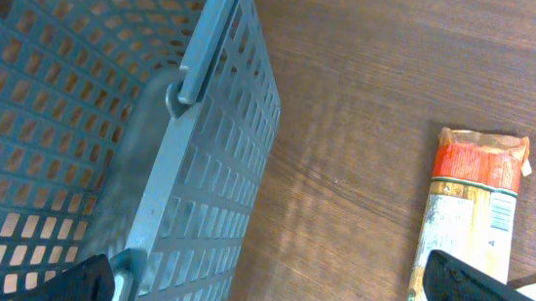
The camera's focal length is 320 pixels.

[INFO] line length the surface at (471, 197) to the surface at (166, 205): 0.322 m
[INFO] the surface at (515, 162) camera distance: 0.334 m
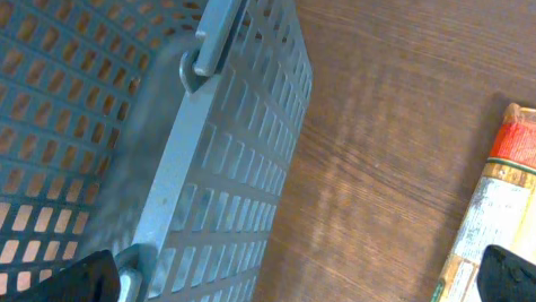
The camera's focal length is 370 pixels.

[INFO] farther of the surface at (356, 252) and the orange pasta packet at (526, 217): the surface at (356, 252)
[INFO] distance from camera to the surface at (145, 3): 0.447 m
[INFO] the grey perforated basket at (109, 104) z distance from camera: 0.466 m
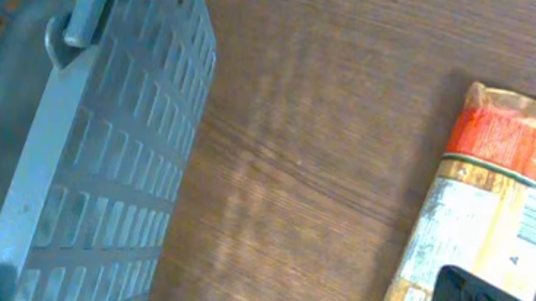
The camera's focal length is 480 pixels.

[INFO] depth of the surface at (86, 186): 0.195 m
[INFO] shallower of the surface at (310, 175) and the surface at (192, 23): the surface at (192, 23)
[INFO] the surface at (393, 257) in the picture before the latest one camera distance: 0.378 m
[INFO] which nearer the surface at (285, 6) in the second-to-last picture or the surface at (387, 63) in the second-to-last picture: the surface at (285, 6) in the second-to-last picture
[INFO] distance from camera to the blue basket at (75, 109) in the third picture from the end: 0.393 m
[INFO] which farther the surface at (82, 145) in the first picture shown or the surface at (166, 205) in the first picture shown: the surface at (82, 145) in the first picture shown
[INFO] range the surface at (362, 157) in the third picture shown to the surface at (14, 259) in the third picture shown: 0.319 m
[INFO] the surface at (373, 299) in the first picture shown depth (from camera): 0.361 m
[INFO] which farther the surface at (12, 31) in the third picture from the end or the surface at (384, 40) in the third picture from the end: the surface at (384, 40) in the third picture from the end
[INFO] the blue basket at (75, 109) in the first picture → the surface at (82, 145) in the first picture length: 0.050 m
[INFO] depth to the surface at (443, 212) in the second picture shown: 0.370 m
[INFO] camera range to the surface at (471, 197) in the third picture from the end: 0.331 m
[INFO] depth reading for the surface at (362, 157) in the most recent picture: 0.418 m
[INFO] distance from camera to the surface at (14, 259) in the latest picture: 0.143 m
